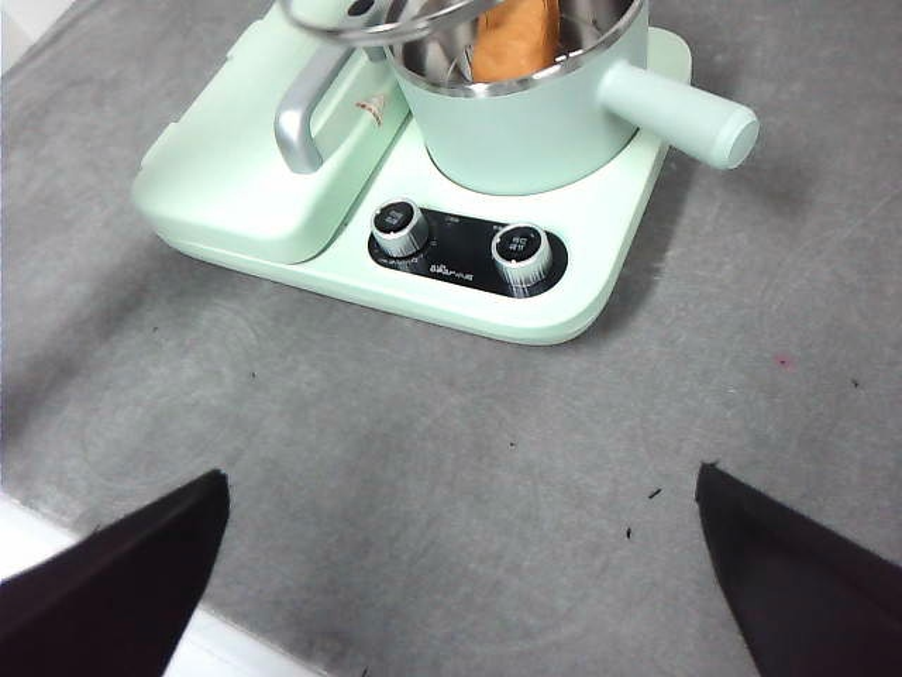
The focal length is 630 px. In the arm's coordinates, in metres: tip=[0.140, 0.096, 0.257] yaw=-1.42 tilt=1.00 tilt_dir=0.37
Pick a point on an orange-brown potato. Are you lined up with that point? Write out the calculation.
Orange-brown potato: at (515, 40)
Spot straight below the gripper: (614, 661)
Error right in the picture: about -0.001 m
Error up in the picture: about 0.300 m
Picture right, in the arm's axes = (cos(yaw), sin(yaw)) = (cos(-1.42), sin(-1.42)) = (0.150, -0.989)
Picture up, in the arm's axes = (-sin(yaw), cos(yaw)) = (0.989, 0.150)
Move = error right * picture right + error up * picture up = -0.001 * (0.150, -0.989) + 0.300 * (0.989, 0.150) = (0.297, 0.046) m
New position = tip + move = (0.140, 0.096) + (0.297, 0.046) = (0.437, 0.142) m
Length of the move = sqrt(0.297^2 + 0.046^2) = 0.301 m
Lined up (within 0.02 m)? 0.301 >= 0.02, so no
